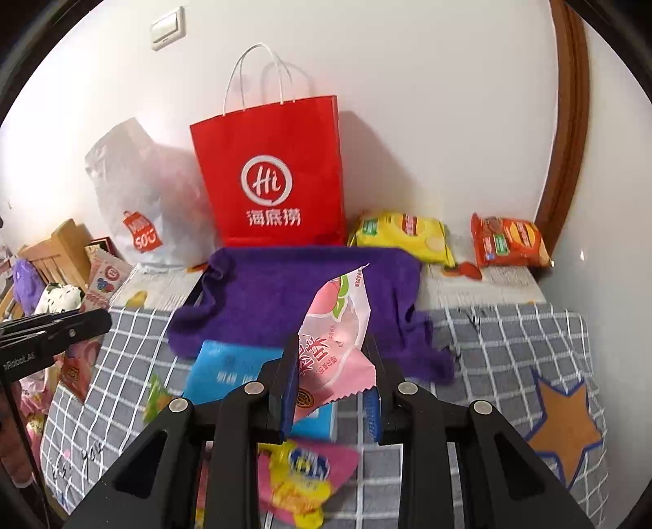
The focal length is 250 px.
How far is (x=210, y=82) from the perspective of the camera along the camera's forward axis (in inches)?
12.69

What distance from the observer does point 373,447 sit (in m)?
0.209

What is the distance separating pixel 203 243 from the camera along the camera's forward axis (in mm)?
442

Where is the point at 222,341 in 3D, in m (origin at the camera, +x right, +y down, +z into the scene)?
(-0.151, 0.090, 0.315)

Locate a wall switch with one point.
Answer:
(167,29)

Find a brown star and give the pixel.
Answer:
(564, 427)

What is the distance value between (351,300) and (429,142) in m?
0.407

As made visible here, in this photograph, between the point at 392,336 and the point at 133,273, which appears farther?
the point at 133,273

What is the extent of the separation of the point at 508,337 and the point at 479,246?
0.202m

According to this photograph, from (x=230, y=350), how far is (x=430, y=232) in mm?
380

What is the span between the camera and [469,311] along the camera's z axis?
1.062ft

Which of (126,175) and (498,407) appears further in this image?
(126,175)

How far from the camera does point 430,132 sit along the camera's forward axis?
0.373m

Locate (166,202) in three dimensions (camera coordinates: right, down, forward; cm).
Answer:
(-28.9, -12.9, 35.5)

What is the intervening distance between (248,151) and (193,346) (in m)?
0.286

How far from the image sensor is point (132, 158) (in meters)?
0.283

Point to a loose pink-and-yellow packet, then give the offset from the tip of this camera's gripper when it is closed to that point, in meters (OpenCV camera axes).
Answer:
[301, 476], offset (-0.025, 0.123, 0.022)

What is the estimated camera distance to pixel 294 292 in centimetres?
38.5

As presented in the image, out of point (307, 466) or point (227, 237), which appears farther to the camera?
point (227, 237)

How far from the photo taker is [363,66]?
306 millimetres
